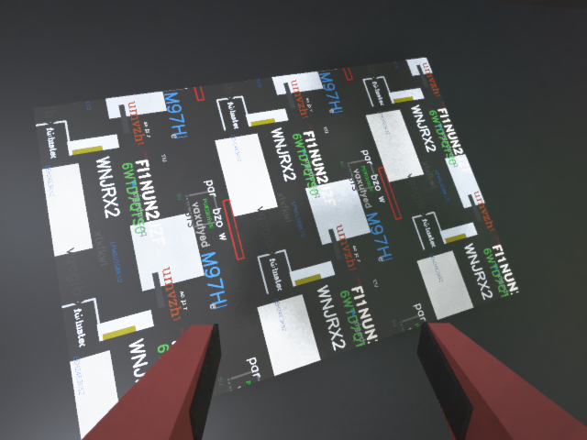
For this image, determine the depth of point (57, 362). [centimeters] 17.0cm
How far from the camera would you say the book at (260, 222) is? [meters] 0.195m
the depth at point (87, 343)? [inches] 6.5in
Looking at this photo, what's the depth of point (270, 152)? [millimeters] 206mm
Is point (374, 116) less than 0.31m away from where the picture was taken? yes
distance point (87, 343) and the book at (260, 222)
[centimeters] 10.1cm
